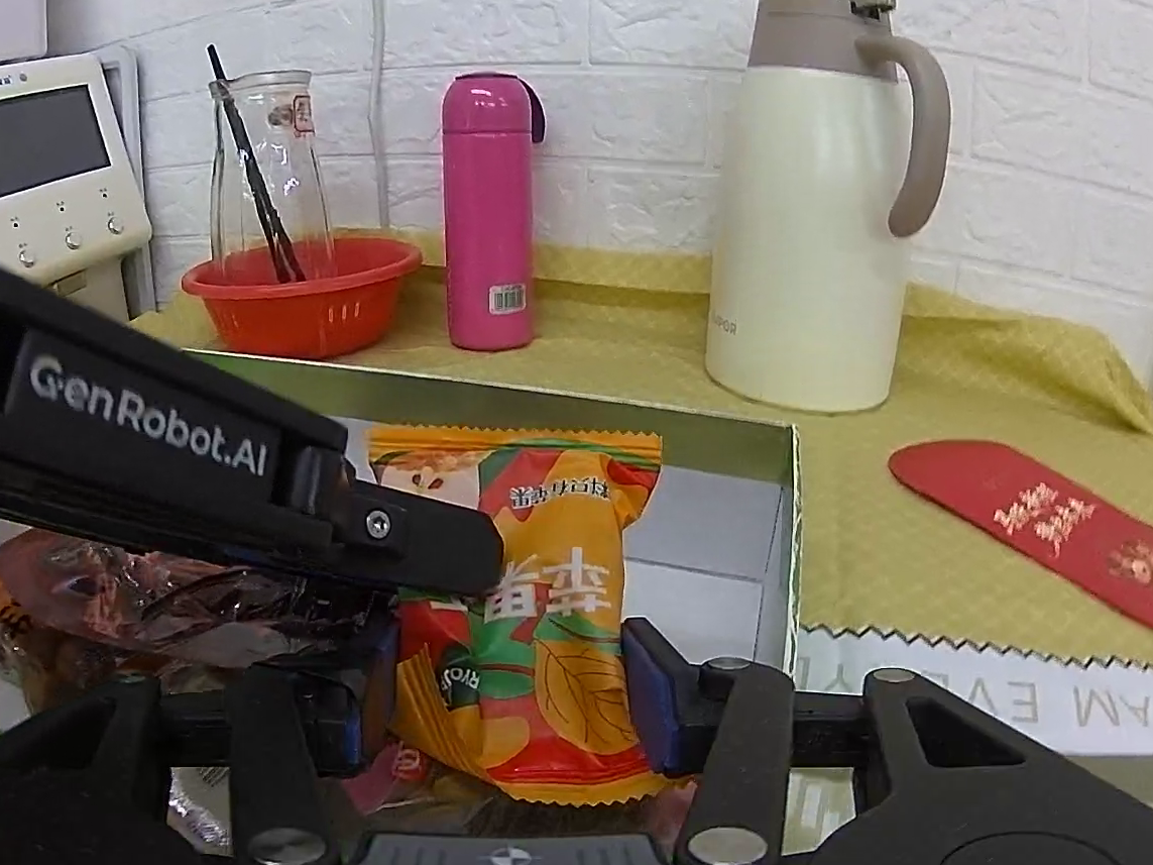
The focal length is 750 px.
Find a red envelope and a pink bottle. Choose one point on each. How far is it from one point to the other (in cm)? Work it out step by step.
Red envelope: at (1075, 536), depth ~ 29.8 cm
Pink bottle: at (490, 213), depth ~ 51.3 cm
Difference in the image plane ~ 36.5 cm
Depth difference = 51.3 - 29.8 = 21.5 cm
Total distance = sqrt(difference in the image plane**2 + depth difference**2) = sqrt(36.5**2 + 21.5**2) = 42.4 cm
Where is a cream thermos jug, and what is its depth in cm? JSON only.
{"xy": [813, 213], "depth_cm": 40.5}
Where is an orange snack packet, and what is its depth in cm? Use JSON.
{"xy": [521, 597], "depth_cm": 14.3}
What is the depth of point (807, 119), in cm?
38.9
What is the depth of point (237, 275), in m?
0.562
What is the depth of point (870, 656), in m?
0.242
